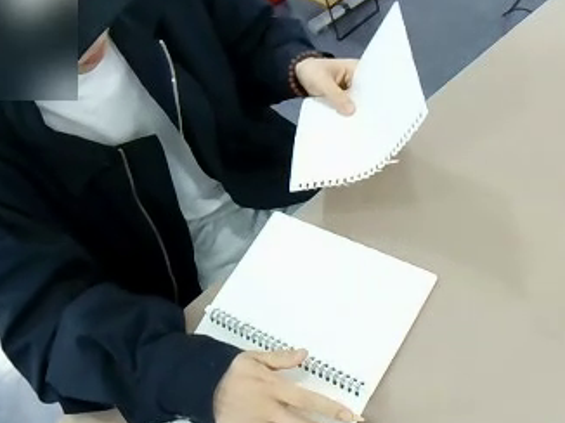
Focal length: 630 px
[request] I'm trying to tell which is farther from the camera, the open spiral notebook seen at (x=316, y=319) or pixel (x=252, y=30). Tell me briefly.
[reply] Pixel (x=252, y=30).
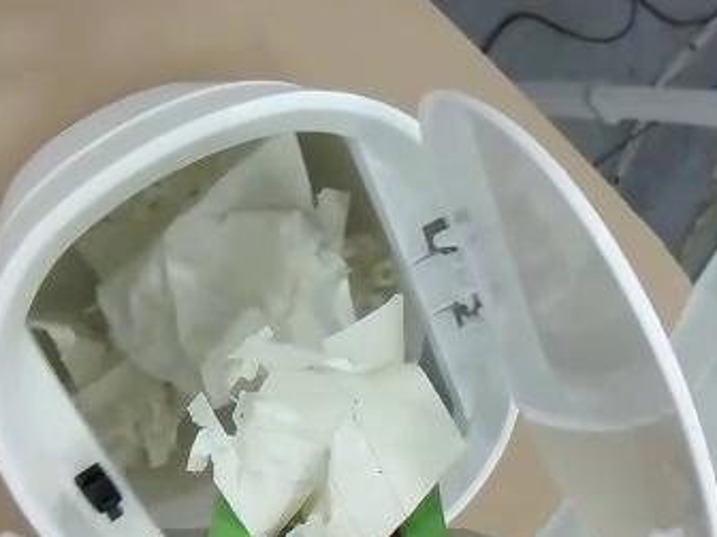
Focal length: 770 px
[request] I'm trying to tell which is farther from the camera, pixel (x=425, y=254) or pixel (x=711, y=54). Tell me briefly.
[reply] Pixel (x=711, y=54).
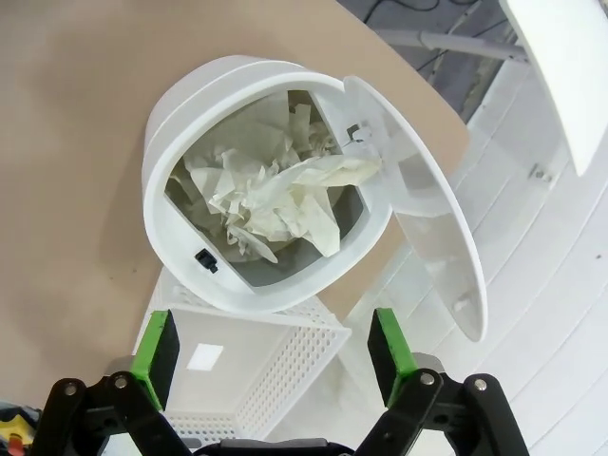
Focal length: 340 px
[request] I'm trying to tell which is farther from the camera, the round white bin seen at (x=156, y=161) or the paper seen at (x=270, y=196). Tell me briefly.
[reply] The paper.
